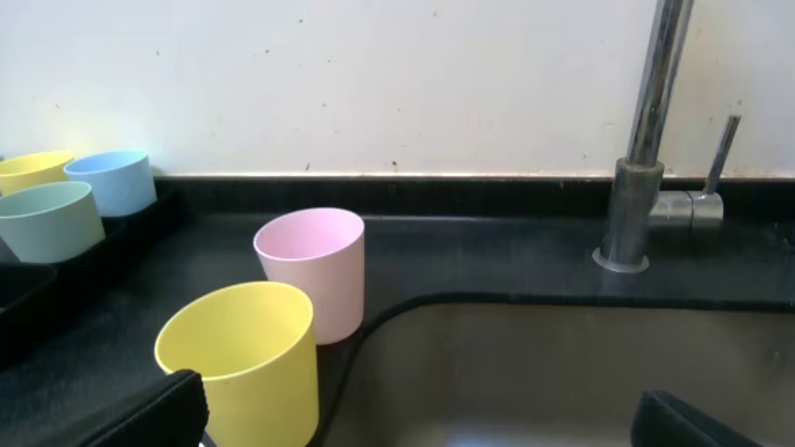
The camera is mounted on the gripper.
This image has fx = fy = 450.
- Which is farther from the robot gripper's fingertips: the yellow cup near (239, 337), or the green cup near (46, 222)?
- The green cup.
- Which direction on screen, down or up, brings the faucet to the yellow cup near (239, 337)?
- Down.
- On the screen, which way vertically is the faucet from the black tray near (39, 293)? Up or down?
- Up.
- in the photo, which way should the gripper shift sideways to get in line with the faucet?
- Right.
- Left or right: which lateral move takes the gripper away from the black tray near (39, 293)?
- Right.
- Would the gripper's fingertips be short of the faucet after a 600 millimetres push forward? Write 1 for yes and 0 for no.
- 0
- Does a forward translation of 100 millimetres carry the gripper's fingertips past the point level with the black tray near (39, 293)? Write 1 for yes and 0 for no.
- 0
